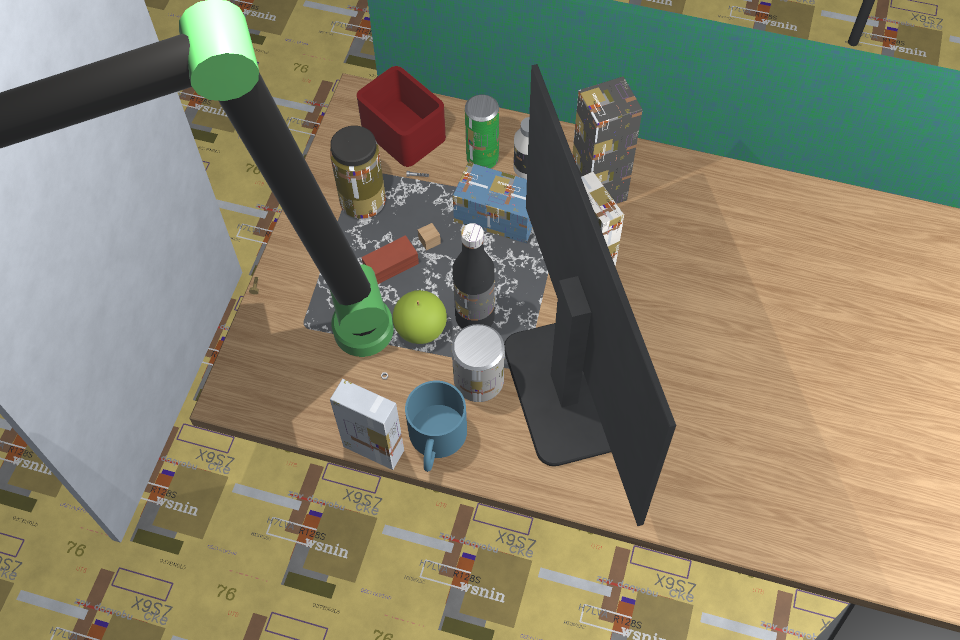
Question: depth of the box at (368, 424)
1: 79 centimeters 2: 308 centimeters 3: 156 centimeters
Answer: 3

Question: Give the depth of pixel (474, 130) relative to the camera.
1: 281 centimeters 2: 120 centimeters 3: 78 centimeters 4: 183 centimeters
Answer: 4

Question: Find the distance between the mug at (436, 418) and the camera.
1: 171 centimeters 2: 277 centimeters 3: 450 centimeters
Answer: 1

